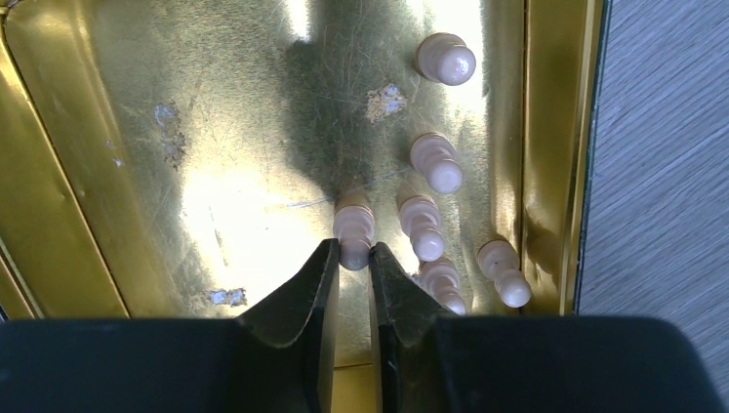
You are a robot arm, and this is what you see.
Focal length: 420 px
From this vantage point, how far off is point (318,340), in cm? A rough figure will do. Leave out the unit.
8
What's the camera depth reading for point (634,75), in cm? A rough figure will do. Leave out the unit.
15
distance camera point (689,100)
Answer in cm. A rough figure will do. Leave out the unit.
15
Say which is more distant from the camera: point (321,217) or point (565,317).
point (321,217)
